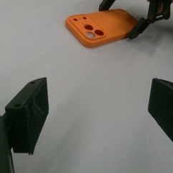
### what depth is the case @ (99, 23) at
In m, please.
0.282 m

### I wonder if the spot at pixel (0, 70) is further away from the camera than the spot at pixel (19, 113).
Yes

### Tell me which of the spot at pixel (20, 42) and the spot at pixel (109, 140) is more distant from the lens.
The spot at pixel (20, 42)

### How far are the case @ (99, 23) and the spot at pixel (19, 113) from each other in m?
0.254 m

### Which of the spot at pixel (140, 163) or the spot at pixel (34, 139) is the shorter distance from the camera?
The spot at pixel (34, 139)

